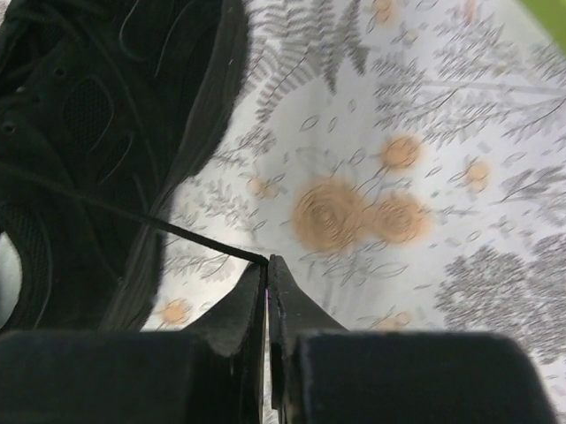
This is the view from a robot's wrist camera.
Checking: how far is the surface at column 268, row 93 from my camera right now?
It's roughly 9.0 inches from the lens.
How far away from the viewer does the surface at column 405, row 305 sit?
It's roughly 9.3 inches from the lens.
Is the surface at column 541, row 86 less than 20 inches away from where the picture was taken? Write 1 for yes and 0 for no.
1
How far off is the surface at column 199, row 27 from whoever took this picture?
7.7 inches.
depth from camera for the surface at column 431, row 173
Close to 8.9 inches.
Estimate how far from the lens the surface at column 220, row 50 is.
It's about 8.1 inches away.
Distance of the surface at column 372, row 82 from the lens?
The surface at column 372, row 82 sits about 8.7 inches away.
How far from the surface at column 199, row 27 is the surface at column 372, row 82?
About 3.9 inches.
